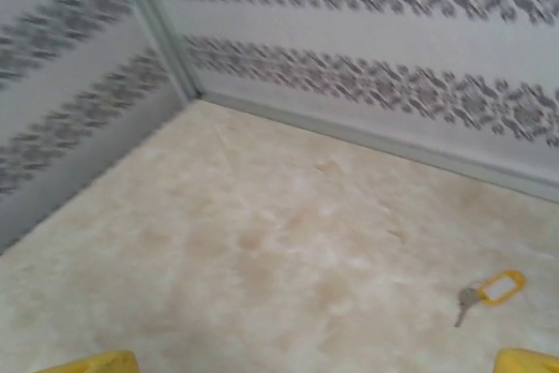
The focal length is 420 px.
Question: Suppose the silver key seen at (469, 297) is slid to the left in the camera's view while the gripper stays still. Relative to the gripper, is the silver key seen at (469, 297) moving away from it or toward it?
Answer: toward it

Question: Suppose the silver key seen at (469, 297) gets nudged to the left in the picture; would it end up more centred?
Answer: yes

